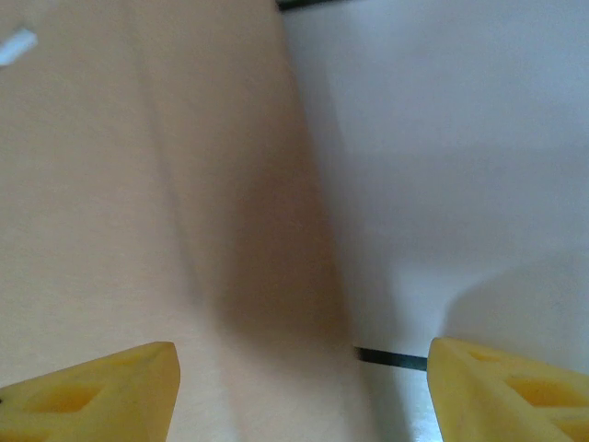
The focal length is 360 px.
[request] Which is further off, pixel (365, 282) or pixel (67, 217)?
[reply] pixel (67, 217)
[request] So how far away from us is pixel (49, 82) in this picture, in m? Just the number.
[reply] 0.144
[request] I need to know if pixel (223, 92) is closer than 0.08 m to the camera. (yes/no)
[reply] No.
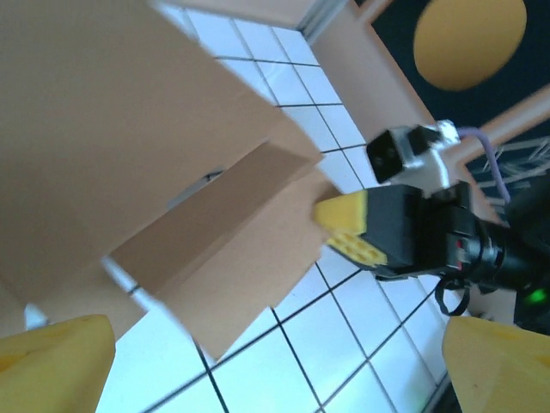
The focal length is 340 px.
[request] Which is further off, pixel (167, 344) or pixel (357, 212)?
[reply] pixel (167, 344)
[request] So how far away from us is pixel (319, 379) in this picture, in m? Just the number.
[reply] 0.390
[request] I need to know if pixel (243, 181) is closer than 0.1 m to the camera. (yes/no)
[reply] No.
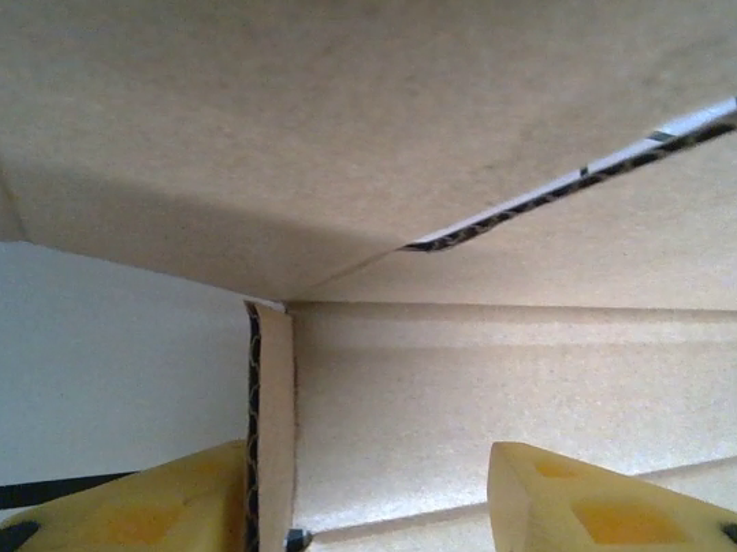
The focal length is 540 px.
[request] Which is further off, pixel (468, 526) or pixel (260, 526)?
[reply] pixel (468, 526)
[request] So how far away from us is pixel (639, 338) in this picture, in m? Just the number.
[reply] 0.174
[request] I need to know if pixel (466, 350) is closer than 0.059 m to the camera. (yes/no)
[reply] No.
